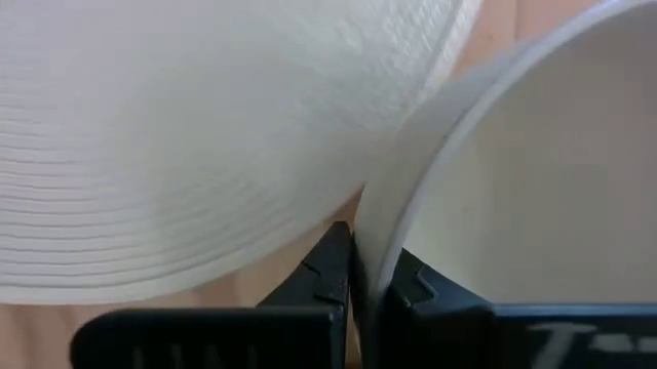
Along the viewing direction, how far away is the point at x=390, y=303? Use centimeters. approx. 6.7 centimeters
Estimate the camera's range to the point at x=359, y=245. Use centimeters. approx. 8.9 centimeters
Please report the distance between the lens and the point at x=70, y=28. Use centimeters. approx. 12.8 centimeters
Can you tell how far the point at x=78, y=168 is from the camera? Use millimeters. approx. 138 millimeters
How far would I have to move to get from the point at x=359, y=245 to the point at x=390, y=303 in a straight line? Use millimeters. approx. 24 millimeters
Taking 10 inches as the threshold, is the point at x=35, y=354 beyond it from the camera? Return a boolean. false
